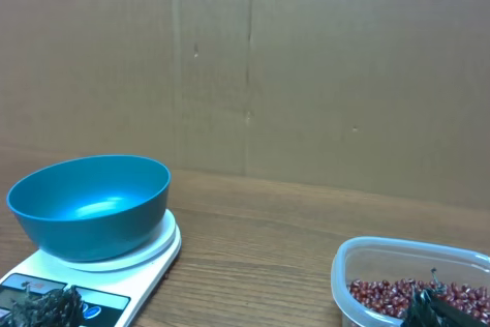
Best lateral move for the gripper to line up with the scale near 116,283: left.
The light-blue bowl near 88,203 is the target; the vertical direction the scale near 116,283 needs to travel in the image is up.
Compared with the jaws, the light-blue bowl near 88,203 is further to the left in the image.
